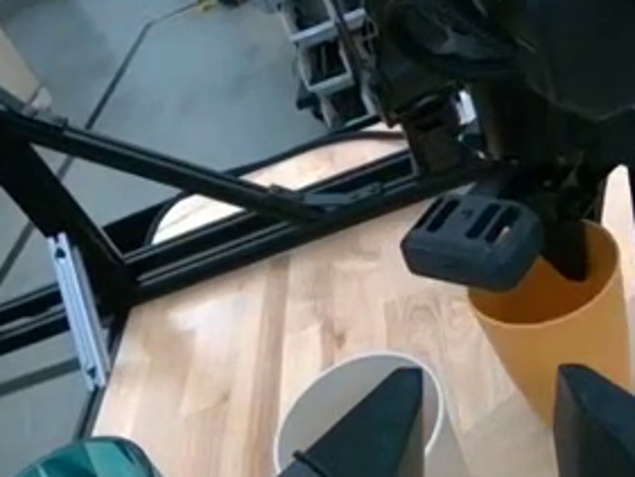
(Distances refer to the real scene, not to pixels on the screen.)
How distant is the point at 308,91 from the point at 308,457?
2623 mm

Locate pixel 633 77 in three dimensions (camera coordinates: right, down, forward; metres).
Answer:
(0.098, -0.050, 0.218)

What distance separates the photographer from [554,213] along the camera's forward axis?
314 millimetres

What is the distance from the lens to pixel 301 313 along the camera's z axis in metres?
0.654

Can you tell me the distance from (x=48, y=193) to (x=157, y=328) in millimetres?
160

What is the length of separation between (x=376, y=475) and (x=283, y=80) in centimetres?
325.1

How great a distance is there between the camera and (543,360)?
0.326 meters

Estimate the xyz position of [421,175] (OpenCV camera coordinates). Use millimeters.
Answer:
(102, -61, 703)

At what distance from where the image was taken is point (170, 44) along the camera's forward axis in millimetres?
4416

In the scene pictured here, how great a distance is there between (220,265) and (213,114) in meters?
2.606

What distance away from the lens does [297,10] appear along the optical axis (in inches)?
90.07

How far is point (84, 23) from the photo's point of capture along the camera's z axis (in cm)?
522.5

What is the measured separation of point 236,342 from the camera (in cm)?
66.6

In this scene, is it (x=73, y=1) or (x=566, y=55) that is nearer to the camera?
(x=566, y=55)

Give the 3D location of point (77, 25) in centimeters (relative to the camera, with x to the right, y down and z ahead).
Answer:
(-157.6, -142.0, 522.4)

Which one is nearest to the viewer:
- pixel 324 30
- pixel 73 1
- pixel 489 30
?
pixel 489 30

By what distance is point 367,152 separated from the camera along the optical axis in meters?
0.815

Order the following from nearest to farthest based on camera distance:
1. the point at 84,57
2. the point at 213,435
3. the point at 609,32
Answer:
1. the point at 609,32
2. the point at 213,435
3. the point at 84,57

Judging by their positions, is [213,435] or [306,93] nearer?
[213,435]

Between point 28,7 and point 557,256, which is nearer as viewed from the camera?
point 557,256

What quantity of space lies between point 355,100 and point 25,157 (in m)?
1.822

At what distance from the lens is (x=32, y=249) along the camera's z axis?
319.0 centimetres

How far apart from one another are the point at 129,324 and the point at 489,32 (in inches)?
22.61
